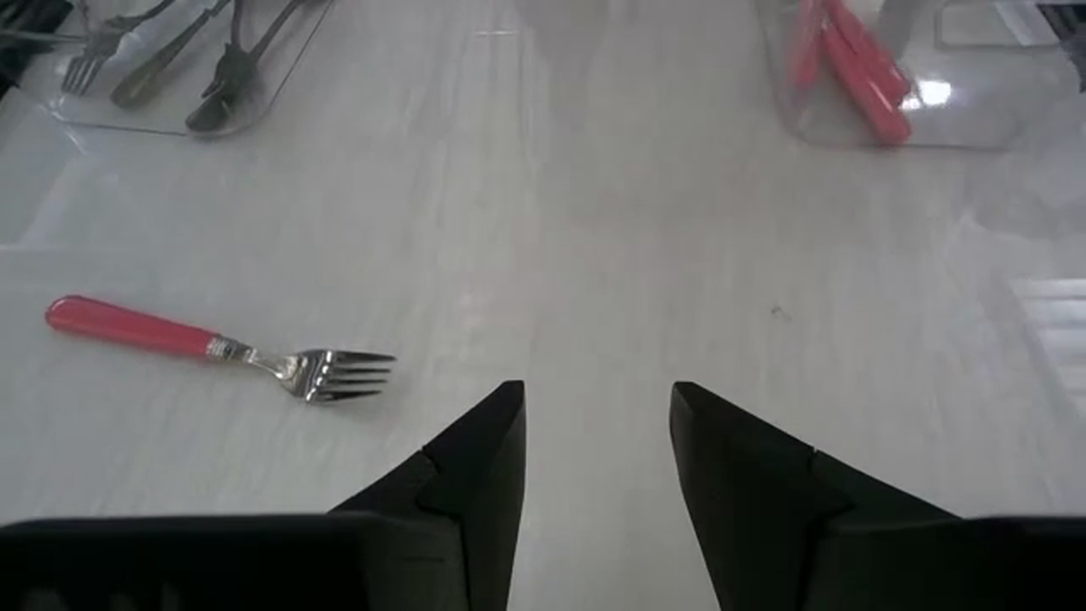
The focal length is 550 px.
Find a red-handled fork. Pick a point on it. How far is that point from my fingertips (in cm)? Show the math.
Where the fingertips would meet: at (598, 405), depth ≈ 11.0 cm
Red-handled fork: at (323, 375), depth ≈ 18.7 cm
Forward = object depth − fingertip depth = 18.7 − 11.0 = 7.7 cm
Right of the fingertips ≈ -8.7 cm
Down from the fingertips ≈ 0.4 cm
Total distance = √(forward² + right² + down²) = √(7.7² + (-8.7)² + 0.4²) = 11.6 cm
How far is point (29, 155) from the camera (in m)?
0.244
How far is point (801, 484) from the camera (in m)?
0.065
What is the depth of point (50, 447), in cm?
18.7
